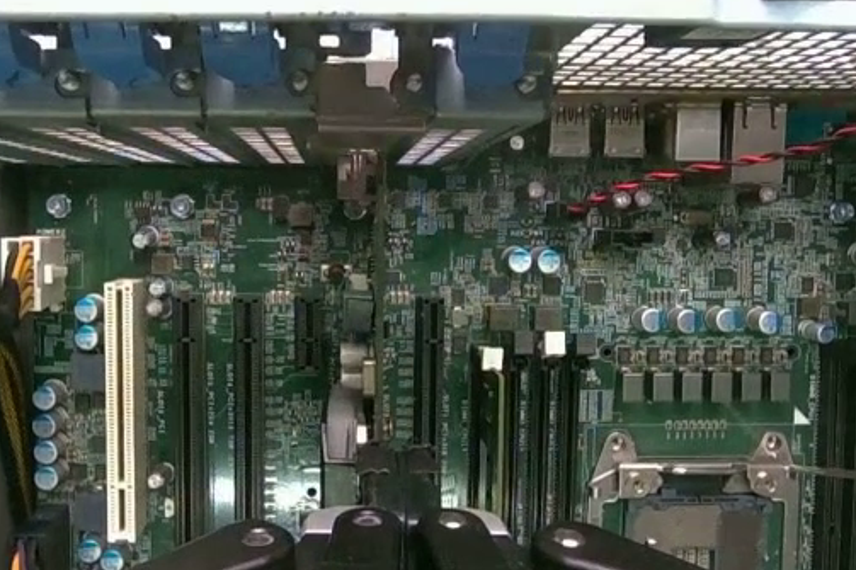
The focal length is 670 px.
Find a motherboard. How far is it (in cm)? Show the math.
Position in the image: (606, 366)
Edge pixels: (36, 352), (818, 369)
Apparent size = √((818 - 36)² + (369 - 352)²) = 782 px
Real size ≈ 27.3 cm
Depth = focal length × real size / apparent size = 670 × 27.3 / 782 = 23.4 cm
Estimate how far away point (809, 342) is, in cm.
23.4
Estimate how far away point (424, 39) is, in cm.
11.9
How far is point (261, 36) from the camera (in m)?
0.105
